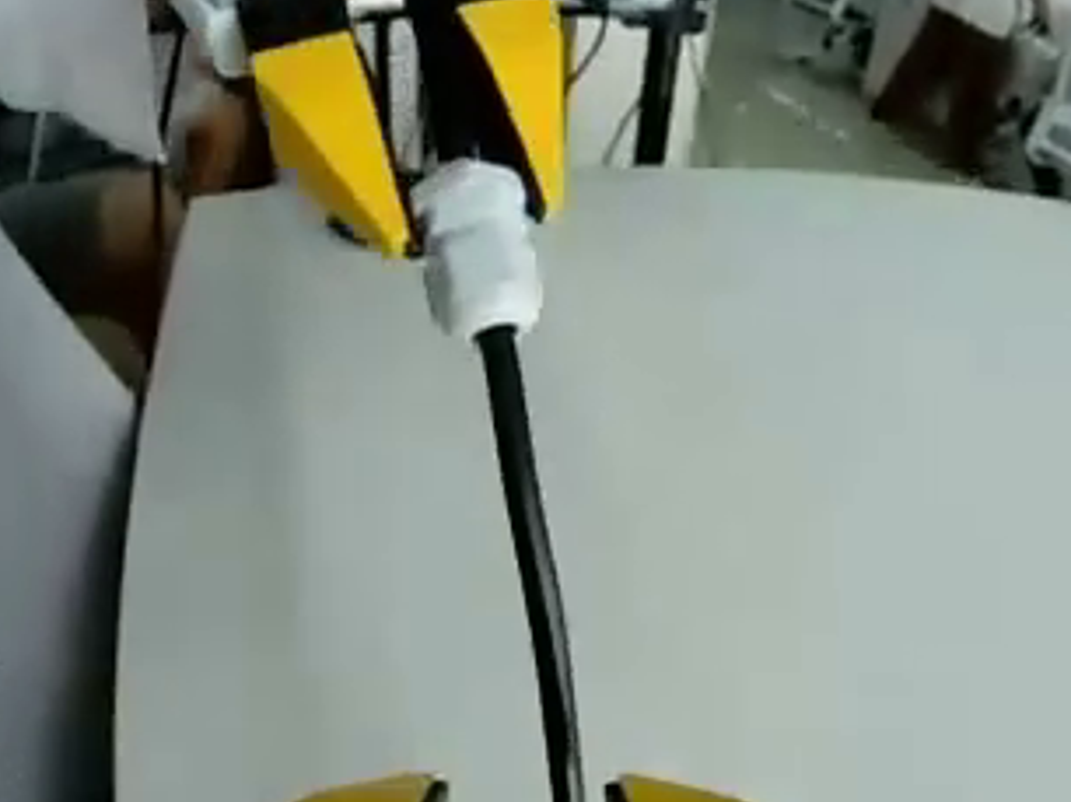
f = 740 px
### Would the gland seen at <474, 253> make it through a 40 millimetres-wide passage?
yes

